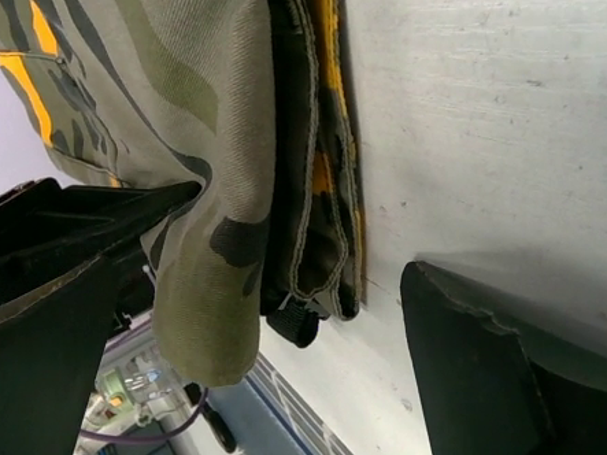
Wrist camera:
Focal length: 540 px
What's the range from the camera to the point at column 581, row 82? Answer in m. 0.082 metres
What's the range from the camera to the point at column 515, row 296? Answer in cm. 12.0 centimetres
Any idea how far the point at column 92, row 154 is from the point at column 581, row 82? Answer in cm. 30.7 centimetres
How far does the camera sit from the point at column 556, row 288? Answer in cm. 10.7 centimetres
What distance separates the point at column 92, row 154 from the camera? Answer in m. 0.333 metres
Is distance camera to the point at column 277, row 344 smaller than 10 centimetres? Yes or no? No
